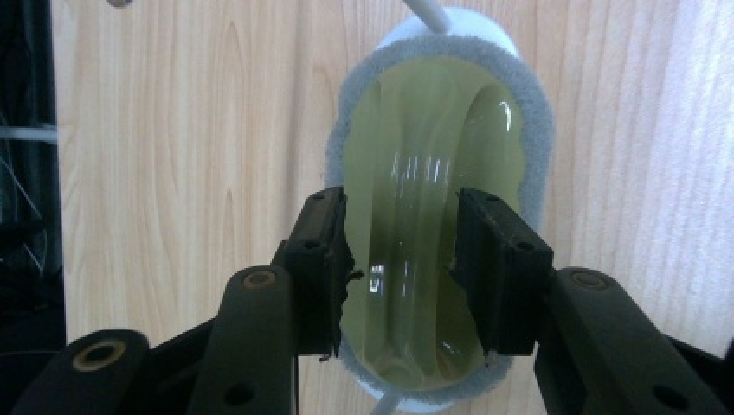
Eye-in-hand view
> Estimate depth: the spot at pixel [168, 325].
Approximately 27.1 centimeters
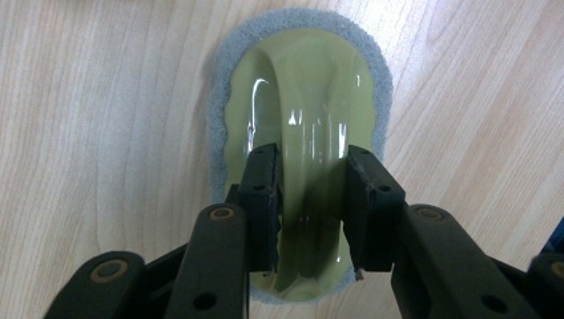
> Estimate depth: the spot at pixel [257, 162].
Approximately 9.1 centimeters
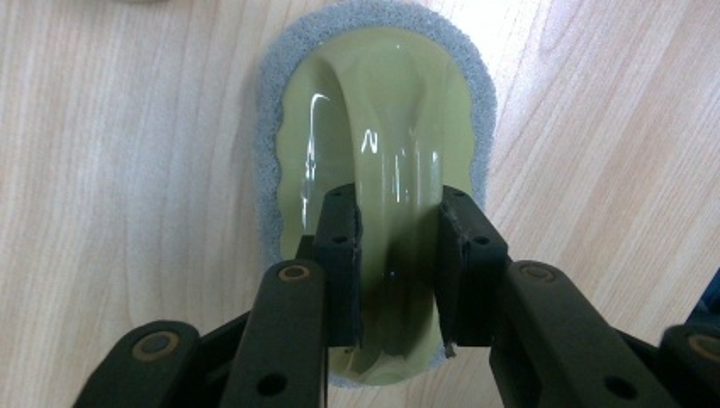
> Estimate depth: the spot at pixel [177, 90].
Approximately 13.5 centimeters
